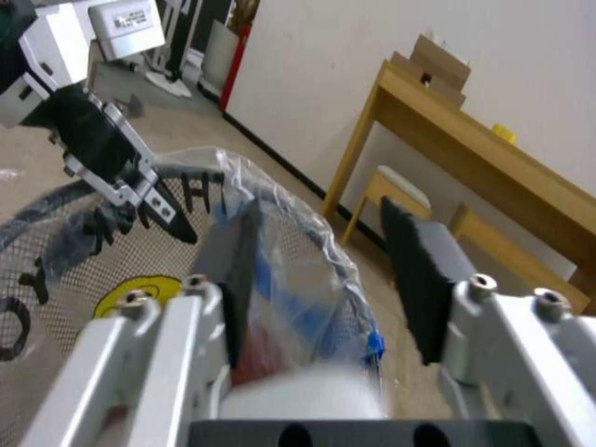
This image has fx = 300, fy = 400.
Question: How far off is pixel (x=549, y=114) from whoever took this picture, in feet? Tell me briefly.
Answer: Roughly 5.7 feet from the viewpoint.

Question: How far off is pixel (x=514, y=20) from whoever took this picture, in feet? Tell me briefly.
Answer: Roughly 5.7 feet from the viewpoint.

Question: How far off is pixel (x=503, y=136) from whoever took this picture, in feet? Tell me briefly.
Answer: Roughly 5.0 feet from the viewpoint.

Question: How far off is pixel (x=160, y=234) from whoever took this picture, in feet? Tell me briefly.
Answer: Roughly 0.9 feet from the viewpoint.

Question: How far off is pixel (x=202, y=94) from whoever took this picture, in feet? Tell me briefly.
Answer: Roughly 8.6 feet from the viewpoint.

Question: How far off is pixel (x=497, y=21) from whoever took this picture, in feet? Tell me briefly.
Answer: Roughly 5.8 feet from the viewpoint.

